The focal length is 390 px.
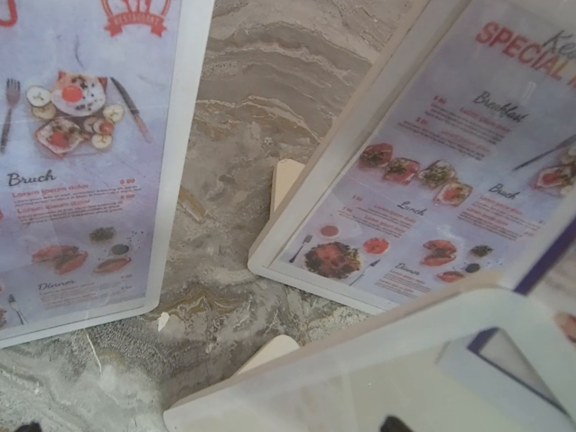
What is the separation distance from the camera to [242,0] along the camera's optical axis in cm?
40.7

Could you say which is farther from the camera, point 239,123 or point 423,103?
point 239,123

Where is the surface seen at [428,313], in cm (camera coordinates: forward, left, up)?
(11.2, -3.5, -2.4)

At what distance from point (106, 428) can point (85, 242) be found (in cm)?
12.4

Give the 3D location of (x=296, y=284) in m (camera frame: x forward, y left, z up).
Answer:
(0.311, -0.003, -0.050)

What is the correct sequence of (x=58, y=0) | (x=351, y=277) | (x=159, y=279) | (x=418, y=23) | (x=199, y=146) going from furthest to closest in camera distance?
1. (x=199, y=146)
2. (x=351, y=277)
3. (x=159, y=279)
4. (x=418, y=23)
5. (x=58, y=0)

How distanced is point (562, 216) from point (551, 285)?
0.014m

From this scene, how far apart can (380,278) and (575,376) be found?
0.203 m

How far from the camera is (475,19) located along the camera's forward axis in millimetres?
179

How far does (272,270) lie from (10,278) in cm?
18.0

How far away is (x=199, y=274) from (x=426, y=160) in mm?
164

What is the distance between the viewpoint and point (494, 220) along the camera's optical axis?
260mm

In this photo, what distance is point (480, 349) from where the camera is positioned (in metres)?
0.109

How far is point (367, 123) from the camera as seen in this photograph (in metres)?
0.211

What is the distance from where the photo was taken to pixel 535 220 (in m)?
0.260

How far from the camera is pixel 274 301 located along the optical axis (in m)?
0.304

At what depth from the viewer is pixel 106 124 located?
129mm

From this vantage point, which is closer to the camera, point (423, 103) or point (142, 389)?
point (423, 103)

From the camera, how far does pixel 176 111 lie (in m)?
0.139

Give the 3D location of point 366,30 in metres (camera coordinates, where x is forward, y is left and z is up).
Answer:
(0.473, -0.084, 0.199)

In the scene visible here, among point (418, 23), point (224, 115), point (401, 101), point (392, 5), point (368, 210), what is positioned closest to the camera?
point (418, 23)

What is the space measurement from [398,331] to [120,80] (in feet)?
0.366

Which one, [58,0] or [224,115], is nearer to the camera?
[58,0]
